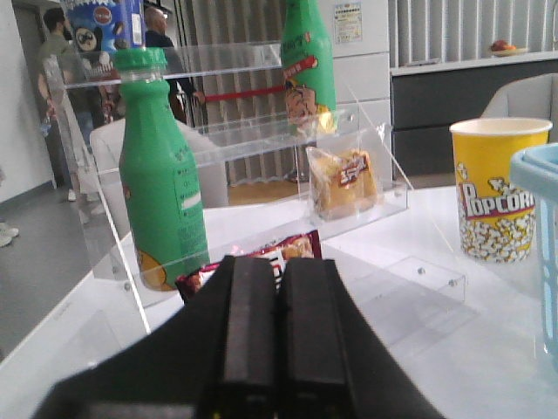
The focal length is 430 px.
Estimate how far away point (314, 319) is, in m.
0.086
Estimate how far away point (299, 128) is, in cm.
51.7
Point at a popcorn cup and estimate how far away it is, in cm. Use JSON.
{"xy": [497, 209], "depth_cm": 55.5}
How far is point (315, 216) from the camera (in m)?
0.488
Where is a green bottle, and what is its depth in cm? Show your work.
Location: (158, 163)
Endpoints: (121, 174), (194, 161)
Span in pixels = √((194 − 121)² + (174 − 161)²) = 74 px
True span ≈ 6.3 cm
Distance from the camera = focal length × true span / span in pixels = 430 × 6.3 / 74 = 36.6 cm
